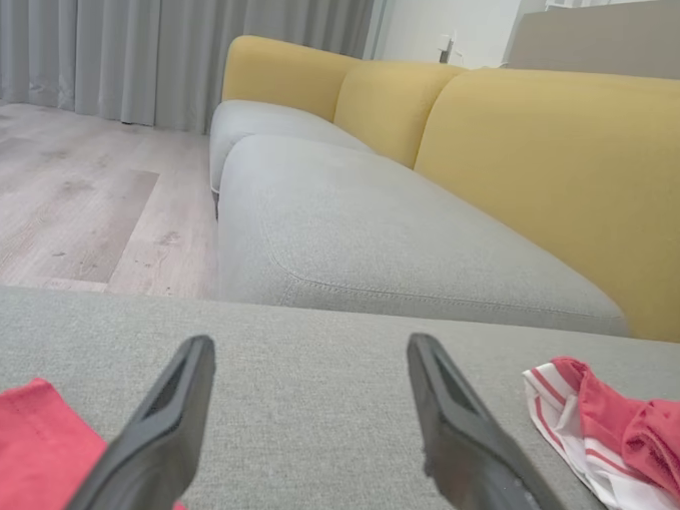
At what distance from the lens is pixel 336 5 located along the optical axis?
3437 mm

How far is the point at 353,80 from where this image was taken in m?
2.49

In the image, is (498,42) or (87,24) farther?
(87,24)

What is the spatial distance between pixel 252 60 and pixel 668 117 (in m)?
2.21

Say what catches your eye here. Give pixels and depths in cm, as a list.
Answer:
- sofa (369, 229): 71.3 cm

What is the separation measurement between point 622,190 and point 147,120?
3.16 meters

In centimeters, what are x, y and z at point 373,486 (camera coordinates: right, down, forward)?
(1.5, 10.7, 21.7)

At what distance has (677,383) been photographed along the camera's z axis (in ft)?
1.36

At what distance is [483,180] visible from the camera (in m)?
1.26

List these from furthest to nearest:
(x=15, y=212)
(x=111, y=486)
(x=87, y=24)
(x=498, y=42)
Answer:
(x=87, y=24), (x=498, y=42), (x=15, y=212), (x=111, y=486)

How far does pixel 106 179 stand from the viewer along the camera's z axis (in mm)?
1949

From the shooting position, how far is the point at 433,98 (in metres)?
1.67

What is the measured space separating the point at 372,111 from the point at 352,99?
0.38 metres

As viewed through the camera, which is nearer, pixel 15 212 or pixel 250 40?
pixel 15 212

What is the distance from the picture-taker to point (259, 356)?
1.007ft

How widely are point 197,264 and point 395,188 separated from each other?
637mm

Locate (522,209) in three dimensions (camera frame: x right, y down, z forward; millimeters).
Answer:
(387, -94, 1088)

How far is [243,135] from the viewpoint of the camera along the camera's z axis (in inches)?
64.96
